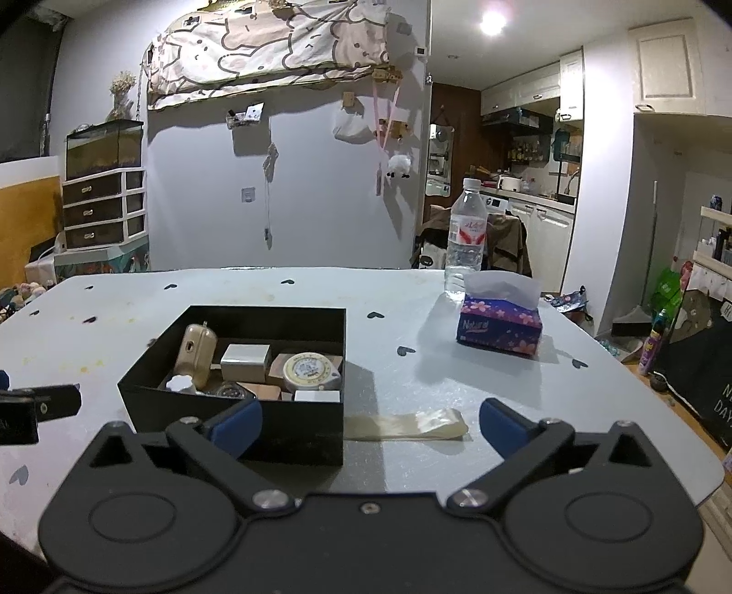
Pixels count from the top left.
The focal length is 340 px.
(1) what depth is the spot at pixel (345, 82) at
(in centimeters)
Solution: Maybe 103.9 cm.
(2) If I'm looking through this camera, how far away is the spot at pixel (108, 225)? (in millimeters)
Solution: 943 mm.
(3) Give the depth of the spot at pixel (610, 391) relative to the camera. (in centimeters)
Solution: That's 35.9 cm.
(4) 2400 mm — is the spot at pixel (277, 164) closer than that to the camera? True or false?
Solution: True.
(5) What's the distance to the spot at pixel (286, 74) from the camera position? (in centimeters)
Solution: It's roughly 97.9 cm from the lens.
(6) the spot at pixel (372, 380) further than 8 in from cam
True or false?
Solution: True.
